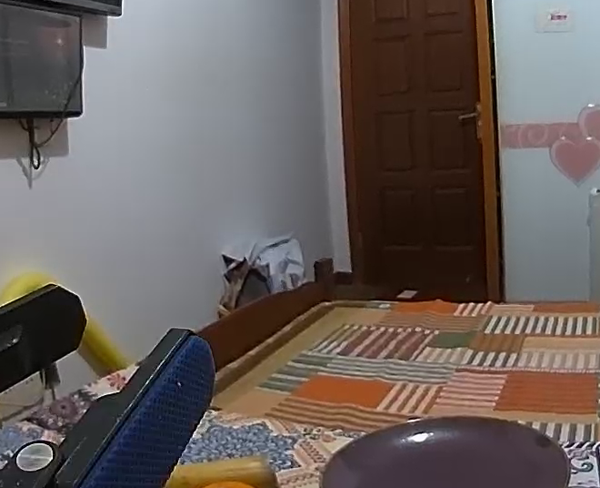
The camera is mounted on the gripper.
Input: Report the depth value at the surface at (420,328). In metres, please.
Output: 1.39
Input: Guess how far the surface at (248,122) is from the lens. In metres, please.
Output: 2.48
Input: Tell me if the surface at (208,193) is farther away than the surface at (335,105). (yes/no)
Output: no
Input: What's the distance from my viewpoint to the surface at (300,353) (metres)?
Output: 1.32
